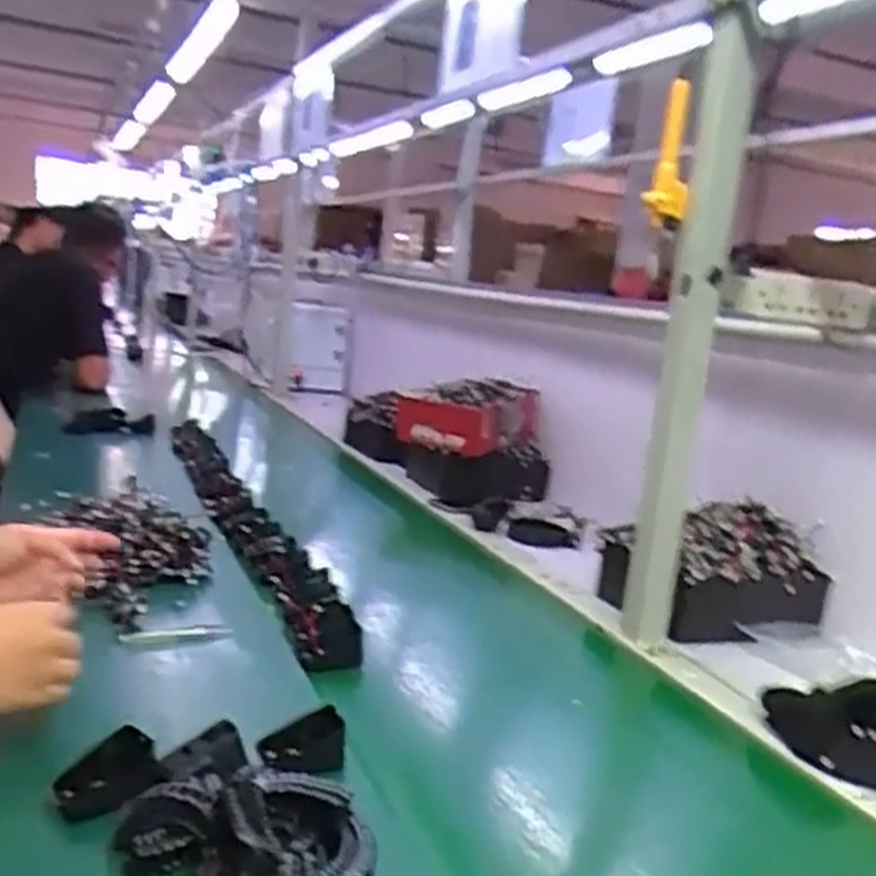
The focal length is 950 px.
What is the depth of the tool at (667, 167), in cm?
109.6
